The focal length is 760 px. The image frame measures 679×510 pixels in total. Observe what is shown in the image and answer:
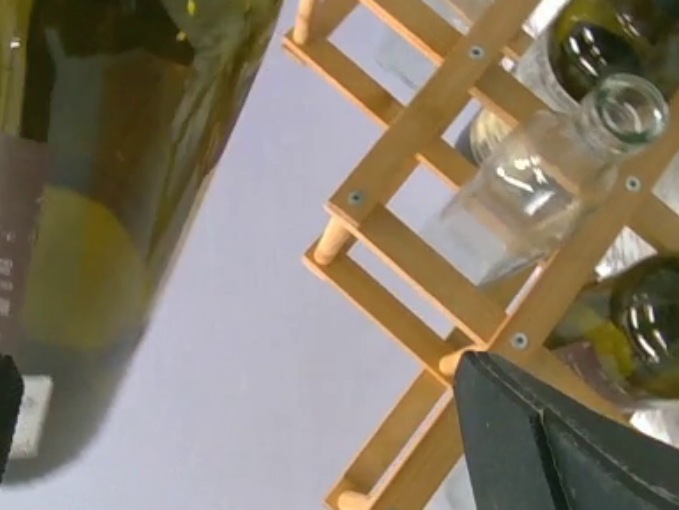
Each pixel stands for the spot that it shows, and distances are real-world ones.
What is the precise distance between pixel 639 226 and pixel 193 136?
0.311 metres

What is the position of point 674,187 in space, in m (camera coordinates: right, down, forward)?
(0.213, -0.042, 0.508)

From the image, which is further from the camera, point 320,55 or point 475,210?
point 320,55

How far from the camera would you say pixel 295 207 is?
2.376 feet

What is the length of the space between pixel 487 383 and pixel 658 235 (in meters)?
0.294

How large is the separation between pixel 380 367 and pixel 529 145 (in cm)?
35.0

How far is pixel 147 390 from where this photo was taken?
63.4 cm

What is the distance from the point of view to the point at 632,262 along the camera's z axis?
1.290 feet

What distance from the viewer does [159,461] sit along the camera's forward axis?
614 mm

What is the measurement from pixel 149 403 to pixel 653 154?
430 millimetres

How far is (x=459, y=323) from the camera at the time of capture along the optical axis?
380mm

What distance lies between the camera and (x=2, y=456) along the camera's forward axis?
0.134 m

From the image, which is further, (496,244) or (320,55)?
(320,55)

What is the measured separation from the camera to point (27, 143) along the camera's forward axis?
128 mm

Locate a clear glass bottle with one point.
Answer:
(559, 161)

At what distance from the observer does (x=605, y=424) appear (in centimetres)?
10.9

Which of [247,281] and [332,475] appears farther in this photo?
[247,281]

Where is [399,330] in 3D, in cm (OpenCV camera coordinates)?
(3.6, 4.7, 47.8)
